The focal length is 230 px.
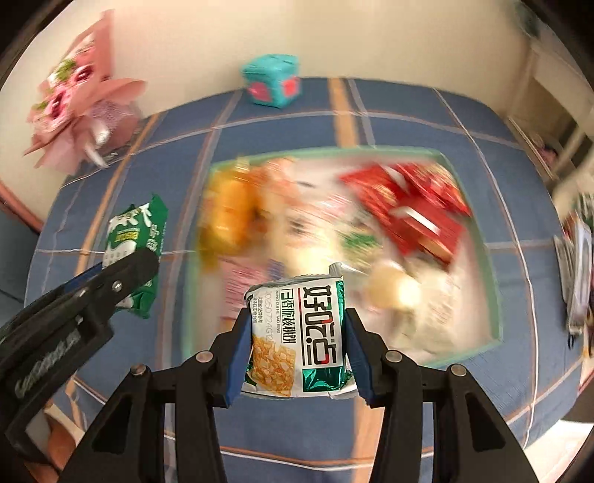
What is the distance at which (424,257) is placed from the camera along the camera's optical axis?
7.49 inches

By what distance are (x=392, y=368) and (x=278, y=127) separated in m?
0.330

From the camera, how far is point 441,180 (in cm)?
19.6

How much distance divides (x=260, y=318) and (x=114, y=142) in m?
0.537

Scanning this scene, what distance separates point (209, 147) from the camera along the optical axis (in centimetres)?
29.4

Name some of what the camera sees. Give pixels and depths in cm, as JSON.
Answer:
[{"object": "green-edged cracker packet", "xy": [297, 338], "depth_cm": 10.0}]

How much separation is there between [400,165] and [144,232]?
0.244 m

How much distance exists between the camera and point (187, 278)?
0.218 m

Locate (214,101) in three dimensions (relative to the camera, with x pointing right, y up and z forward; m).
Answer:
(-0.163, 0.309, 0.360)

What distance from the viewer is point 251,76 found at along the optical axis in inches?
11.31

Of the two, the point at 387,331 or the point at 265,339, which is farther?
the point at 387,331

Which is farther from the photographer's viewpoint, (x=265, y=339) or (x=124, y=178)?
(x=124, y=178)

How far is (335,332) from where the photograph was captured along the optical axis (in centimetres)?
10.0

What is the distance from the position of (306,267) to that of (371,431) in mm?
160

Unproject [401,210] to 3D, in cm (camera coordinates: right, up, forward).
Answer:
(9.8, 4.1, 19.2)

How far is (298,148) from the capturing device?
278 mm

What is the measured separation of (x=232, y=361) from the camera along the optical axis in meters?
0.075

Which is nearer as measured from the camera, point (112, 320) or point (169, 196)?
point (112, 320)
